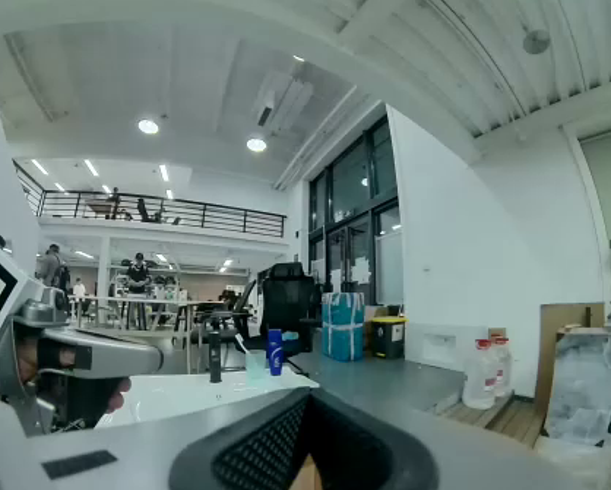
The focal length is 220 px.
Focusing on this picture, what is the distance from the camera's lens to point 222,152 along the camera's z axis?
620.6 cm

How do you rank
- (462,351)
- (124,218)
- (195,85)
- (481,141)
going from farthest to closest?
(124,218) → (195,85) → (481,141) → (462,351)

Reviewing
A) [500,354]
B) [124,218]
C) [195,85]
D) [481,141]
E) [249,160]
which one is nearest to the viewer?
[500,354]

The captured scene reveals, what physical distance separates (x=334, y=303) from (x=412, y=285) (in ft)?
3.663

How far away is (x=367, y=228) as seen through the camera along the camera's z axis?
167.80 inches

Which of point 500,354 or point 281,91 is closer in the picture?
point 500,354

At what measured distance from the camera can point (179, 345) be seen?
10.098ft

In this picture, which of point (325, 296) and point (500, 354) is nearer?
point (500, 354)

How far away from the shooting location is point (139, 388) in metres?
0.518

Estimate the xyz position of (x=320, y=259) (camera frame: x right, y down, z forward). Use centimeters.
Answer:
(38.5, 36.7, 554.7)

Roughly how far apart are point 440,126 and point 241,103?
4.733m

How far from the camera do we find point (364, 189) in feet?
14.969

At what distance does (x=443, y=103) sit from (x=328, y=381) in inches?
115.36

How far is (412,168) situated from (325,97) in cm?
305.7

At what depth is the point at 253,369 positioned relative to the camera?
70.4 centimetres

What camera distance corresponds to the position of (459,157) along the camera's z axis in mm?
2180

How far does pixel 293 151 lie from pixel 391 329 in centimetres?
573.0

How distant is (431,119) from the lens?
5.767 ft

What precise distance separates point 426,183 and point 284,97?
360.4 cm

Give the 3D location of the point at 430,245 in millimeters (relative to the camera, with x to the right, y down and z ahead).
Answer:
(1617, -34, 2636)

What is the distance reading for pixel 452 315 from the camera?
2.181 metres

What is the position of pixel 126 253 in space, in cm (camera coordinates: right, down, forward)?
(-499.9, 9.2, 528.0)

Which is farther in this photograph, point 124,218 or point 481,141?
point 124,218
